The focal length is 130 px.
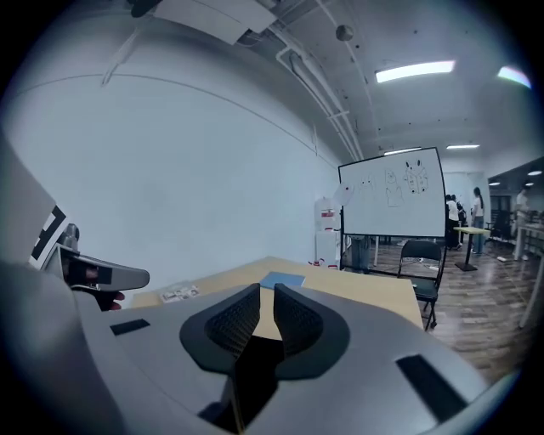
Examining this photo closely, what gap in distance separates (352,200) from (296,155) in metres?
0.85

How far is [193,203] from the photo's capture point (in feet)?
2.16

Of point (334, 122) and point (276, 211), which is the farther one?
point (334, 122)

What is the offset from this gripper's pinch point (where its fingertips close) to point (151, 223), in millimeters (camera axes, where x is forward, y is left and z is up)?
(398, 572, 40)

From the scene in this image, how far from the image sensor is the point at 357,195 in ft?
4.19

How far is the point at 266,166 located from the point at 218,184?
1.615 ft

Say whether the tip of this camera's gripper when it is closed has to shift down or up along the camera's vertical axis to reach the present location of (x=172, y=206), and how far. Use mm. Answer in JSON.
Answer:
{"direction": "up", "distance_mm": 124}

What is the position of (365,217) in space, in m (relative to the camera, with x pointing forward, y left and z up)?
(1.225, -1.068, 0.027)

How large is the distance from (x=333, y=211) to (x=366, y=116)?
2978 millimetres

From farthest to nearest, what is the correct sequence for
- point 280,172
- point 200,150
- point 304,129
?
1. point 304,129
2. point 280,172
3. point 200,150

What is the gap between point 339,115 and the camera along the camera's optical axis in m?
1.47

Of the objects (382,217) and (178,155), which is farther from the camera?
(382,217)

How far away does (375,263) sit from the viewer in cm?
190.9

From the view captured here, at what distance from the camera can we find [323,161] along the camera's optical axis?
2014 millimetres

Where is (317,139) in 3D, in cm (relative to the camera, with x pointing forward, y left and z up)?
(186.9, -81.9, 135.5)

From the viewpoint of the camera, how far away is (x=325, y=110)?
1474 mm

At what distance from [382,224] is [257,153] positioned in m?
1.42

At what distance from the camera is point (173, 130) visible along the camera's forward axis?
550mm

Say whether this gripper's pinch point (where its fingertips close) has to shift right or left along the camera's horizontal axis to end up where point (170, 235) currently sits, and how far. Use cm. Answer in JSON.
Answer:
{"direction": "left", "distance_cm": 50.4}

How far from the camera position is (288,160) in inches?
51.07

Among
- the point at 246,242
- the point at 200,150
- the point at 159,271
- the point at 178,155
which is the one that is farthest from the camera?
the point at 246,242

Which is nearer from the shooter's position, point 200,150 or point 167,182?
point 167,182

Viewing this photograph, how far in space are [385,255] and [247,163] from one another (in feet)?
10.86

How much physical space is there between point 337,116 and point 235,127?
1730mm

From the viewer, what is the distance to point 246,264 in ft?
2.86

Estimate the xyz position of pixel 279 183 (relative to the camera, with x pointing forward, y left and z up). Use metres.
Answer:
(1.176, -0.099, 0.343)

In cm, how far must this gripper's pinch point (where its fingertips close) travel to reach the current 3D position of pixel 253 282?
57.9
